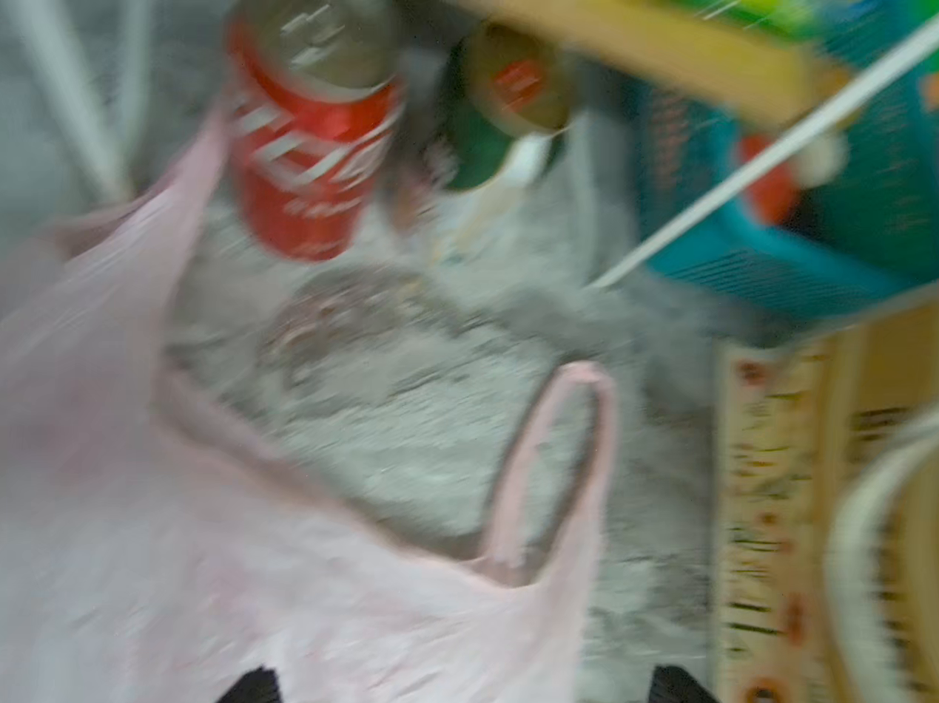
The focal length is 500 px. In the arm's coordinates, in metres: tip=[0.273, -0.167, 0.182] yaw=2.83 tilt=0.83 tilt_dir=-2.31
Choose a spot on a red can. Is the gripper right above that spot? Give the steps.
Red can: pixel (315, 81)
Going straight down, the gripper lands at: (324, 618)
Error right in the image ≈ -0.033 m
Error up in the image ≈ 0.176 m
Image right, in the arm's axes = (cos(yaw), sin(yaw)) = (cos(2.83), sin(2.83)) = (-0.952, 0.307)
Image up, in the arm's axes = (-sin(yaw), cos(yaw)) = (-0.307, -0.952)
Move = error right × image right + error up × image up = -0.033 × (-0.952, 0.307) + 0.176 × (-0.307, -0.952) = (-0.023, -0.178) m
New position = tip + move = (0.273, -0.167) + (-0.023, -0.178) = (0.250, -0.345) m
Length of the move = √((-0.023)² + (-0.178)²) = 0.179 m
Lined up (within 0.02 m)? 0.179 ≥ 0.02, so no
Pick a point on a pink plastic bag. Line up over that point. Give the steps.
Pink plastic bag: pixel (49, 546)
Going straight down, the gripper lands at: (324, 618)
Error right in the image ≈ -0.114 m
Error up in the image ≈ 0.031 m
Image right, in the arm's axes = (cos(yaw), sin(yaw)) = (cos(2.83), sin(2.83)) = (-0.952, 0.307)
Image up, in the arm's axes = (-sin(yaw), cos(yaw)) = (-0.307, -0.952)
Move = error right × image right + error up × image up = -0.114 × (-0.952, 0.307) + 0.031 × (-0.307, -0.952) = (0.099, -0.065) m
New position = tip + move = (0.273, -0.167) + (0.099, -0.065) = (0.372, -0.232) m
Length of the move = √(0.099² + (-0.065)²) = 0.118 m
Lined up before moving (within 0.02 m)? 0.118 ≥ 0.02, so no
